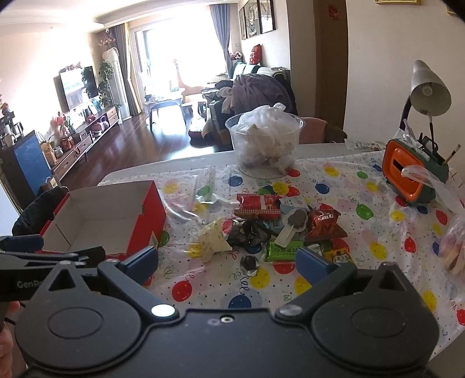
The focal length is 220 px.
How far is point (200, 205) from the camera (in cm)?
55.2
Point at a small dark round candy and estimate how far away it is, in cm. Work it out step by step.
Pixel: (249, 262)
Edge pixels: (245, 275), (252, 255)
Apparent span = √((252 - 245)² + (275 - 255)²) = 21 px
Real span ≈ 4.0 cm
Distance = focal length × real span / apparent span = 220 × 4.0 / 21 = 41.9 cm
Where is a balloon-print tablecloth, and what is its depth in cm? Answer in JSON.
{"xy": [377, 220], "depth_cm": 43.7}
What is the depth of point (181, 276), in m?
0.39
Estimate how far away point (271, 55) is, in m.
2.29
